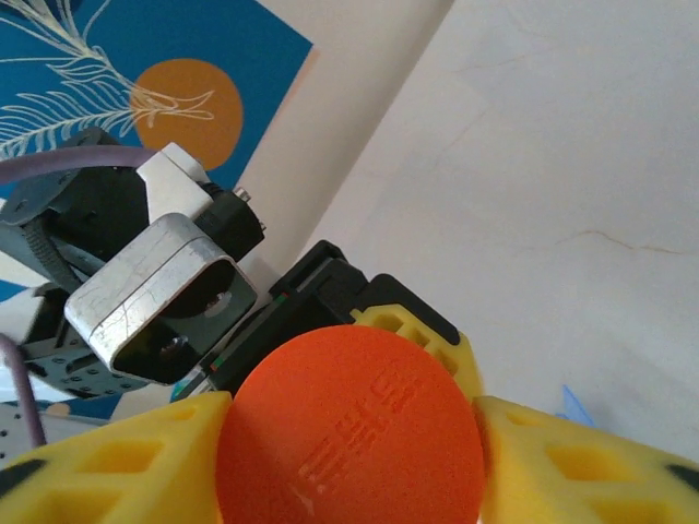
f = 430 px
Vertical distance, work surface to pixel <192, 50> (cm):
27.1
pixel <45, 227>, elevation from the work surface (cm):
32.8
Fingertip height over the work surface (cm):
25.9
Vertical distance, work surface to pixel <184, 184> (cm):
29.7
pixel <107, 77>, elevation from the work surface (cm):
34.7
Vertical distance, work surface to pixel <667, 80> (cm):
0.0
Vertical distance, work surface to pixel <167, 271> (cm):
29.6
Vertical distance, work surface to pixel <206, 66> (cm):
24.6
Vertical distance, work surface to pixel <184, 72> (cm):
26.8
